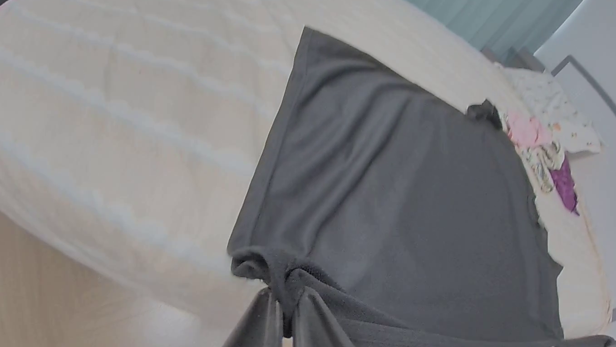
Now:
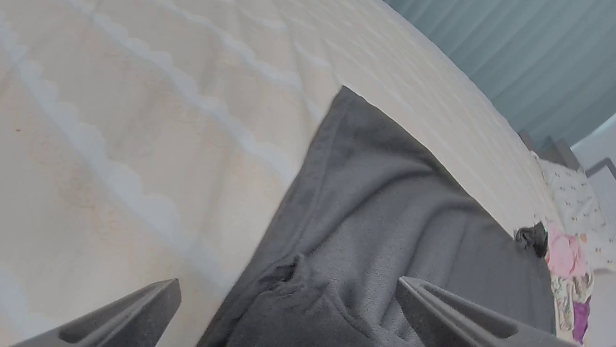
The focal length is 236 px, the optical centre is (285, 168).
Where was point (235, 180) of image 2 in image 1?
[263, 76]
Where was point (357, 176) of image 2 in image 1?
[325, 69]
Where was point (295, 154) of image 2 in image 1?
[288, 63]
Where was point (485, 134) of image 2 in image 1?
[434, 48]
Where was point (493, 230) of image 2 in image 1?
[438, 104]
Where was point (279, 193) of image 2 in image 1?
[286, 79]
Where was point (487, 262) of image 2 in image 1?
[435, 118]
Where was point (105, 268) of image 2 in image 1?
[219, 112]
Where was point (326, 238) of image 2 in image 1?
[315, 95]
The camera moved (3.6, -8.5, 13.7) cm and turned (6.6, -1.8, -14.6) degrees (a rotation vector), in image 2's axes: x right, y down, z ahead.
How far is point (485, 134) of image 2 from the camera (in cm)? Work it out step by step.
In image 1: (434, 48)
Lens distortion: too large to triangulate
Depth by eye ≈ 50.0 cm
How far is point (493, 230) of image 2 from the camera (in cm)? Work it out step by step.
In image 1: (438, 104)
Lens distortion: too large to triangulate
Depth by eye ≈ 25.2 cm
